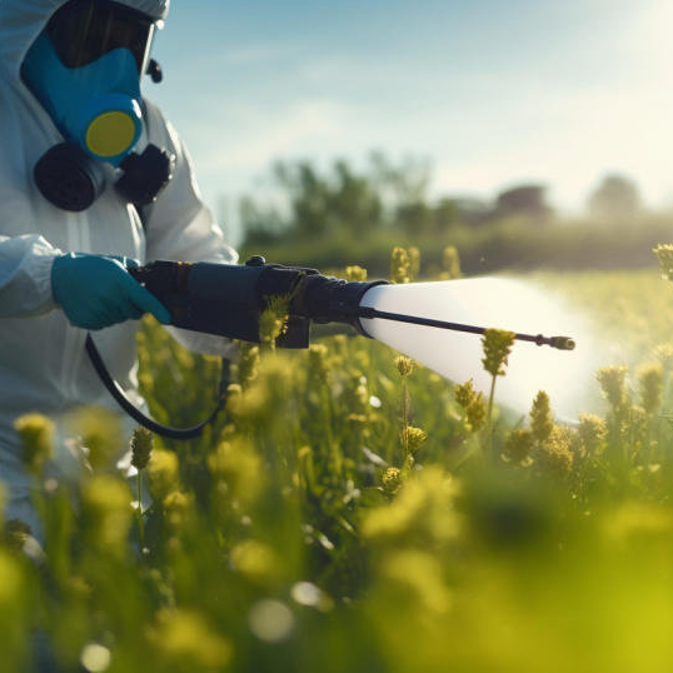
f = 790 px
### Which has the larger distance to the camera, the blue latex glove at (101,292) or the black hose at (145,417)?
black hose

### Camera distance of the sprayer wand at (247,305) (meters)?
1.116

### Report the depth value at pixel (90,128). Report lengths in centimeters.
130.9

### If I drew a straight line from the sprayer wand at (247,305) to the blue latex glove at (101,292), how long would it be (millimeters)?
225

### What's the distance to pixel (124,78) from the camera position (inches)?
55.0

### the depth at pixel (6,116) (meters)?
1.402

